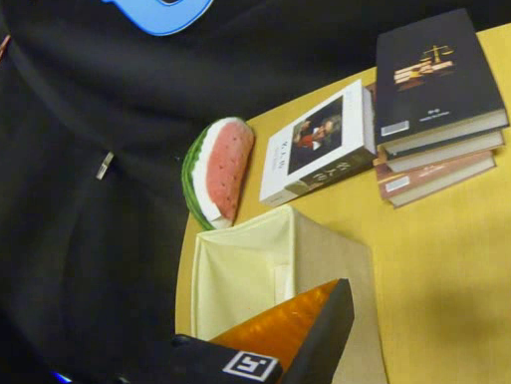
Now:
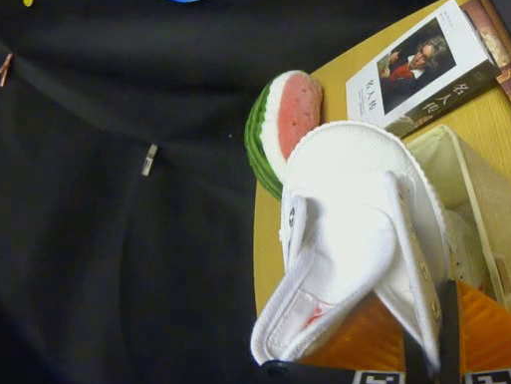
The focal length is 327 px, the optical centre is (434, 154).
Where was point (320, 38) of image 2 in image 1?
[265, 86]
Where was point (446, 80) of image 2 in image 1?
[332, 157]
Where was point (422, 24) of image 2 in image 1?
[332, 99]
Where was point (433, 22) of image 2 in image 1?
[339, 99]
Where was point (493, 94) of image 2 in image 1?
[372, 173]
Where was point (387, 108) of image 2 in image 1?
[290, 170]
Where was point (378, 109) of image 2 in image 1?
[284, 169]
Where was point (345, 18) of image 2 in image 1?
[285, 73]
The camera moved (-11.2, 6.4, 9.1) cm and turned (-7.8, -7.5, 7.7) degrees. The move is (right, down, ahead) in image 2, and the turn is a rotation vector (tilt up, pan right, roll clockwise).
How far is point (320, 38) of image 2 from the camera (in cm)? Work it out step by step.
Match in image 1: (265, 86)
Lens distortion: too large to triangulate
Depth ≈ 69.4 cm
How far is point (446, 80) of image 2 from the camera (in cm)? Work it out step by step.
Match in image 1: (332, 157)
Lens distortion: too large to triangulate
Depth ≈ 41.2 cm
